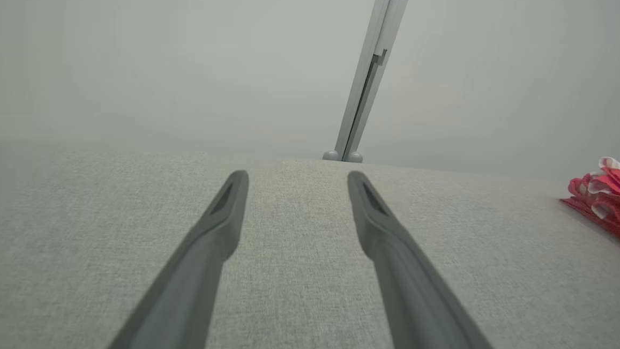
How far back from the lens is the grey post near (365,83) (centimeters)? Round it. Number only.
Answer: 62
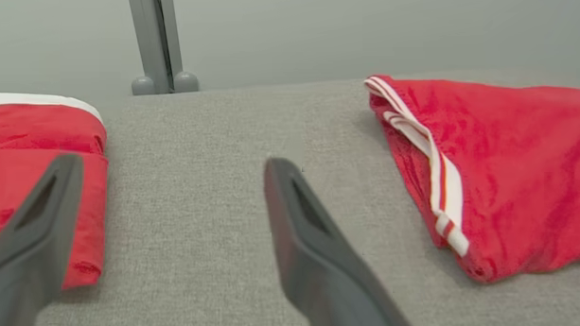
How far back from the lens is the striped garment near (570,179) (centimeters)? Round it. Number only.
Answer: 29
